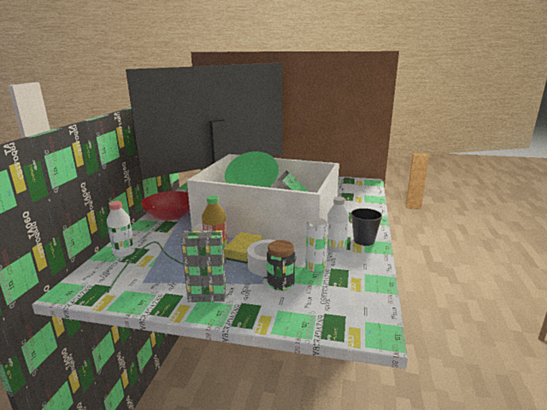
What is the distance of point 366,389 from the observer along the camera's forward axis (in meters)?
1.726

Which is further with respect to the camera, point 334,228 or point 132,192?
point 132,192

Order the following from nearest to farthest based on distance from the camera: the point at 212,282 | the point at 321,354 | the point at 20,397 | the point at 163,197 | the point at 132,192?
the point at 321,354
the point at 212,282
the point at 20,397
the point at 163,197
the point at 132,192

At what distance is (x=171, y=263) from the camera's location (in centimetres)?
104.2

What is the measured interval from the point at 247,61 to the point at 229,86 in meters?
0.236

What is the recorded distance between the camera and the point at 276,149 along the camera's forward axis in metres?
1.631

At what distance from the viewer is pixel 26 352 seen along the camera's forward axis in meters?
1.056

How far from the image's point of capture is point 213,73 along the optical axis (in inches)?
54.27

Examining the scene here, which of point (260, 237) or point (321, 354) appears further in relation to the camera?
point (260, 237)

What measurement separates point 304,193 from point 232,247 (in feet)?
0.795

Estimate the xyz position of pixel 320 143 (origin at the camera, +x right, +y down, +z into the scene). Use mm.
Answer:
(199, -262, 1664)

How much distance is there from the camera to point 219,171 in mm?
1328

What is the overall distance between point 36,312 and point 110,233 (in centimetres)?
25.7

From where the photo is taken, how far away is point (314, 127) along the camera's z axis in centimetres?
164.3

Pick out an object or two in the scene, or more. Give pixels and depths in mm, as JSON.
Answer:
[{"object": "plate", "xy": [252, 170], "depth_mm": 1258}, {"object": "sponge", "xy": [240, 247], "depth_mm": 1050}, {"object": "box", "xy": [203, 266], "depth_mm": 850}, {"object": "jar", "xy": [280, 265], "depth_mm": 891}]

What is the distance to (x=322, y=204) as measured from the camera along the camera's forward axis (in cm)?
108.8

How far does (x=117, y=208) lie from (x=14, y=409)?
0.607 meters

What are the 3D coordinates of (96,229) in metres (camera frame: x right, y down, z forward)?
(-0.596, 0.082, 1.306)
